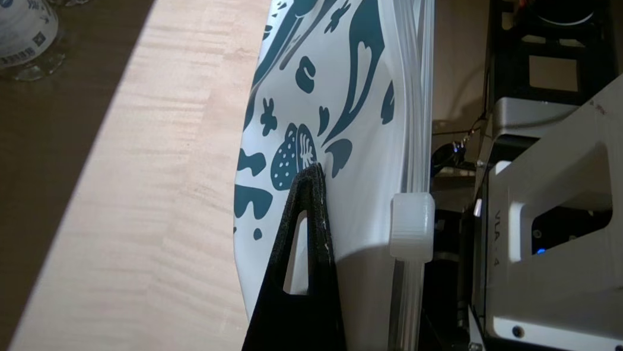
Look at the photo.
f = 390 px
Question: Point column 548, row 138 is how far from the camera, in cm? Digits only.
Answer: 34.9

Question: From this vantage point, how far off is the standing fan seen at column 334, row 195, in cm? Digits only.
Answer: not in this picture

Question: Estimate depth: the bag seen at column 337, row 91. Use cm. Digits only.
Answer: 11.1

